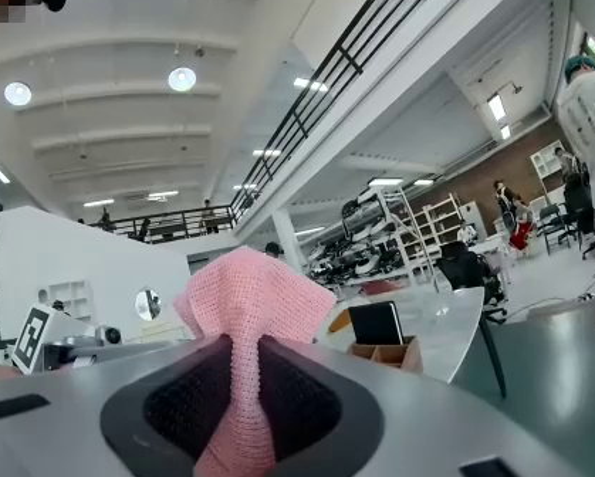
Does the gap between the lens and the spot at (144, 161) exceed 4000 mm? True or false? true
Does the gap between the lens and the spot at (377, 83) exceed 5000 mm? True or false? false
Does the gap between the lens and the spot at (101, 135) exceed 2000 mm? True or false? true
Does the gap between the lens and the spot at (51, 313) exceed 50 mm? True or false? true
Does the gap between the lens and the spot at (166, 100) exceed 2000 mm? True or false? true
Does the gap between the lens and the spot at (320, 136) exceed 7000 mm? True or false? false
